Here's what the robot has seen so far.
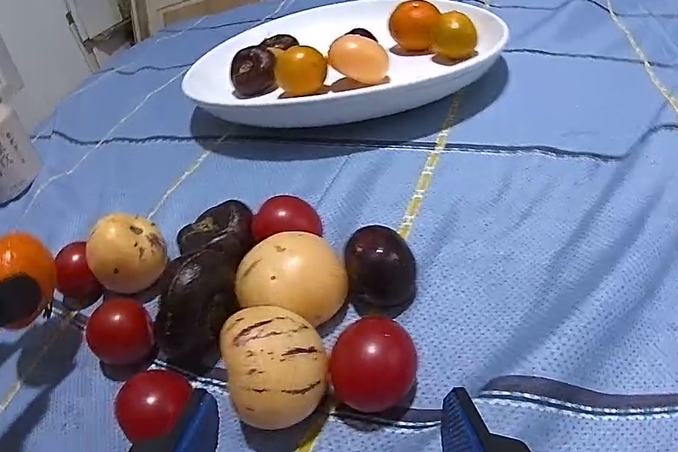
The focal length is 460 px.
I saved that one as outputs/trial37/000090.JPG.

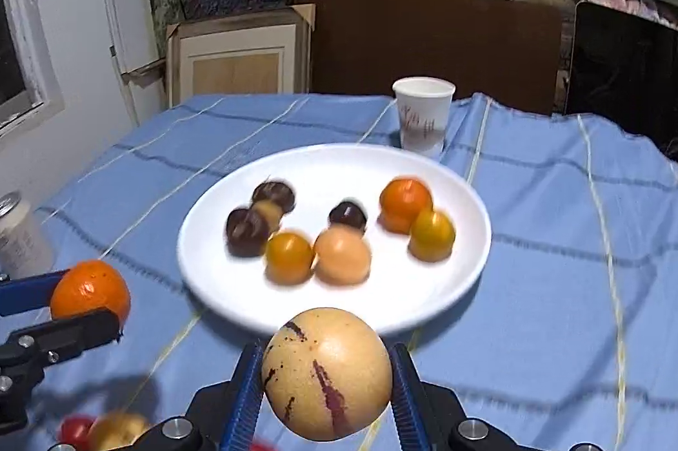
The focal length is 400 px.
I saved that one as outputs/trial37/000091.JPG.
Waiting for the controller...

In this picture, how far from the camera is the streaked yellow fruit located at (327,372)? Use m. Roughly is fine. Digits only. 0.10
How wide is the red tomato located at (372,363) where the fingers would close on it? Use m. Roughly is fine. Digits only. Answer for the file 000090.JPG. 0.03
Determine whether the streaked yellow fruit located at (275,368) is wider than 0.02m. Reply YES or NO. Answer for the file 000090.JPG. YES
